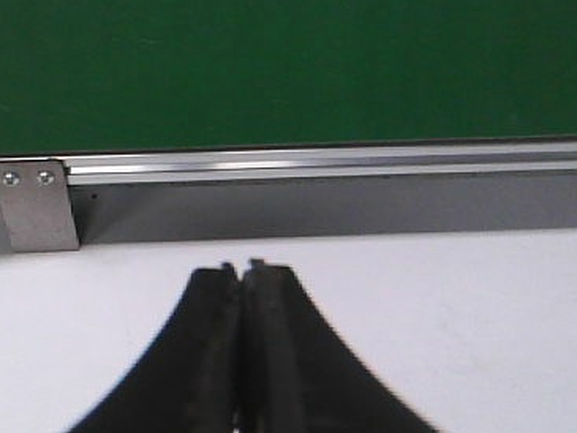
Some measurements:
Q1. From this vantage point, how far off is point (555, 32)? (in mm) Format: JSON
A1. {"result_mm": 423}

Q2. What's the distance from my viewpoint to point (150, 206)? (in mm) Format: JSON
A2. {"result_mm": 418}

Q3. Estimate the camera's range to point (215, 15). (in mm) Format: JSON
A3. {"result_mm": 416}

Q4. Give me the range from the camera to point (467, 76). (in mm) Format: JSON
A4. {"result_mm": 396}

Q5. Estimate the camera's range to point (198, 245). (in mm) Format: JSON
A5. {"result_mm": 405}

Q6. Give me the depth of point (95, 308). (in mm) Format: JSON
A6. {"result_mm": 378}

